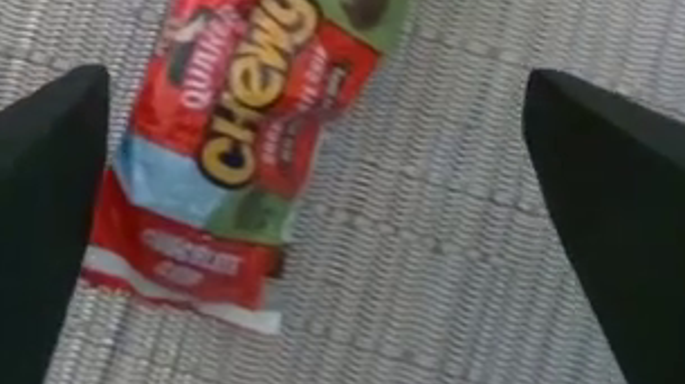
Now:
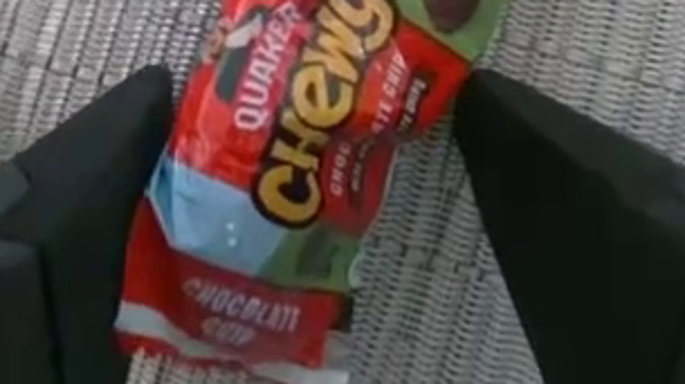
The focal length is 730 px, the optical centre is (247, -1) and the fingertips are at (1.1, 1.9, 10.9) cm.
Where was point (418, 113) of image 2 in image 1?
[339, 96]
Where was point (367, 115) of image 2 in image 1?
[293, 97]
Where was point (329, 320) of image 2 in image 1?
[264, 268]
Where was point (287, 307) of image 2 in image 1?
[228, 255]
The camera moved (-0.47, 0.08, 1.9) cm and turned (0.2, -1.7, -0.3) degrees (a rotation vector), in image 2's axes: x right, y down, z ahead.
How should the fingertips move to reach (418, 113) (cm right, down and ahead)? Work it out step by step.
In image 1: (339, 96)
Lens distortion: small
Corrected for the turn = (339, 96) rotated by (-0.2, 1.7, 0.3) degrees = (361, 100)
Parallax in x = 361 - 418 = -57 px
Pixels from centre = 361 - 247 = 114 px
Depth = (focal length × move right - pixels from centre × move ahead) / parallax = (730 × (-0.47) - 114 × 1.9) / (-57) = (-343.1 - 216.6) / (-57) = -559.7 / (-57) = 9.8 cm
Right of the camera = (x - centre x) × depth / focal length = (418 - 247) × 9.8 / 730 = 2.3 cm
Down from the camera = (y - centre y) × depth / focal length = (113 - (-1)) × 9.8 / 730 = 1.5 cm
From the fingertips = (right, down, depth) - fingertips = (2.3, 1.5, 9.8) - (1.1, 1.9, 10.9) = (1.2, -0.4, -1.1) cm
Between the fingers? yes
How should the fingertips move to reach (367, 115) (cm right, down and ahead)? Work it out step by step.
In image 1: (293, 97)
Lens distortion: small
Corrected for the turn = (293, 97) rotated by (-0.2, 1.7, 0.3) degrees = (314, 100)
Parallax in x = 314 - 367 = -53 px
Pixels from centre = 314 - 247 = 67 px
Depth = (focal length × move right - pixels from centre × move ahead) / parallax = (730 × (-0.47) - 67 × 1.9) / (-53) = (-343.1 - 127.3) / (-53) = -470.4 / (-53) = 8.9 cm
Right of the camera = (x - centre x) × depth / focal length = (367 - 247) × 8.9 / 730 = 1.5 cm
Down from the camera = (y - centre y) × depth / focal length = (115 - (-1)) × 8.9 / 730 = 1.4 cm
From the fingertips = (right, down, depth) - fingertips = (1.5, 1.4, 8.9) - (1.1, 1.9, 10.9) = (0.4, -0.5, -2.0) cm
Between the fingers? maybe
